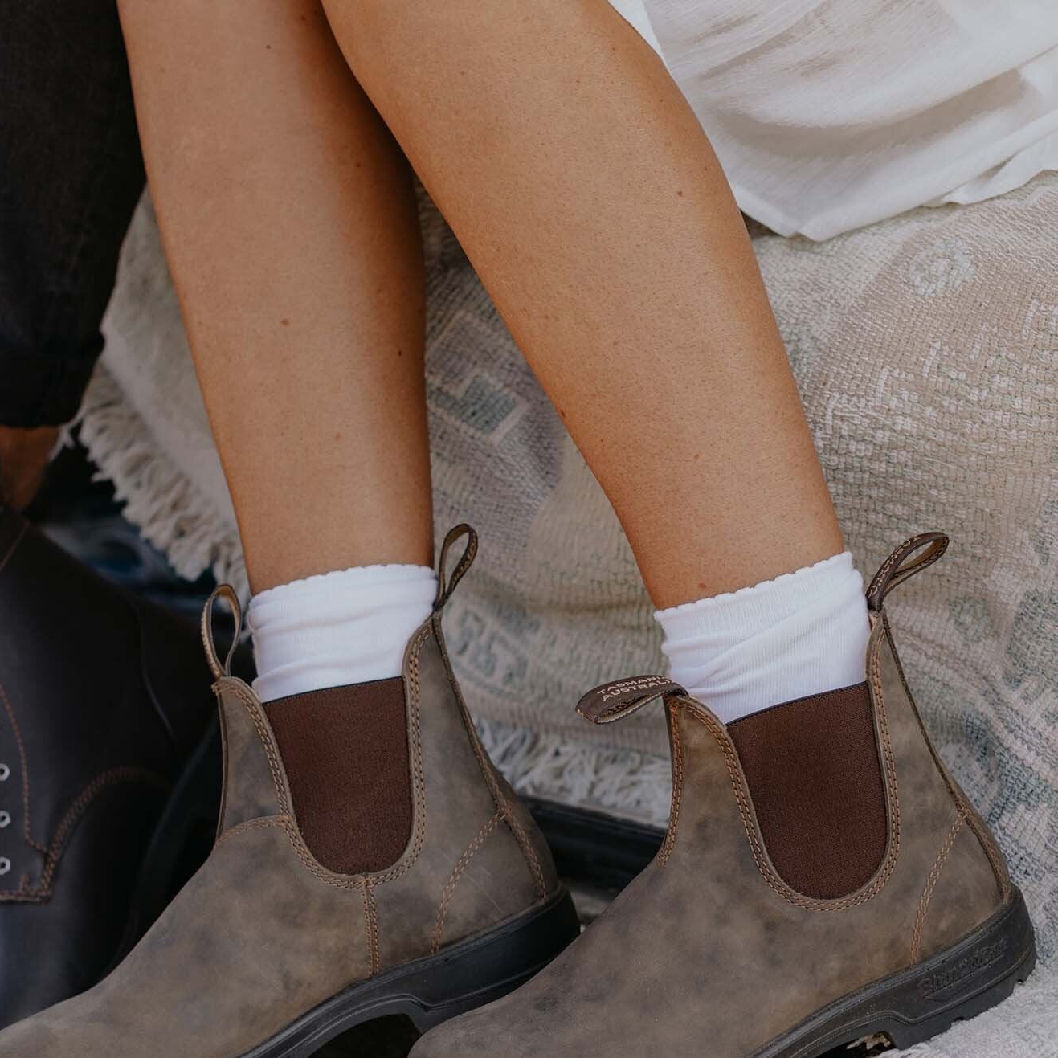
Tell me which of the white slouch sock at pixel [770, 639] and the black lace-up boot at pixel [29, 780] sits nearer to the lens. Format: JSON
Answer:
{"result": "white slouch sock"}
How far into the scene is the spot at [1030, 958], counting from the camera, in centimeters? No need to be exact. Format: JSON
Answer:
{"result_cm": 92}
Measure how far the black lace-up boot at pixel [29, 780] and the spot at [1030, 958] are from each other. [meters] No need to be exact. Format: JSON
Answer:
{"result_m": 0.45}
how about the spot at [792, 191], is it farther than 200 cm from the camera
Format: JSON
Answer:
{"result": false}
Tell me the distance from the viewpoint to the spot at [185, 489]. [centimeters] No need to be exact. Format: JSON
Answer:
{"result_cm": 128}
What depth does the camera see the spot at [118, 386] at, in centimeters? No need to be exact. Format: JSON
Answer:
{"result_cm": 132}
